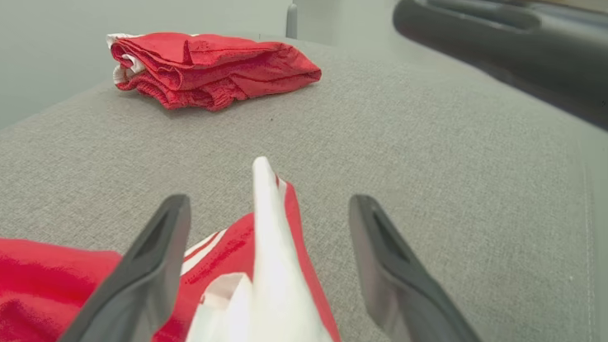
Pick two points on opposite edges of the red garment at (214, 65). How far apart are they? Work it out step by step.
Physical size ≈ 6.4 cm
Edge pixels: (213, 110), (216, 36)
Apparent size = √((216 − 213)² + (110 − 36)²) = 74 px
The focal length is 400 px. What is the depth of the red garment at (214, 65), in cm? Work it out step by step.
Depth = focal length × physical size / apparent size = 400 × 6.4 / 74 = 34.6 cm
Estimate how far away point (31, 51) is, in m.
0.64
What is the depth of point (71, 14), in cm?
67.1
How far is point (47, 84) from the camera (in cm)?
68.0
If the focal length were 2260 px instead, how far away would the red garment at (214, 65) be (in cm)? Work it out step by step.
Depth = focal length × physical size / apparent size = 2260 × 6.4 / 74 = 195.5 cm
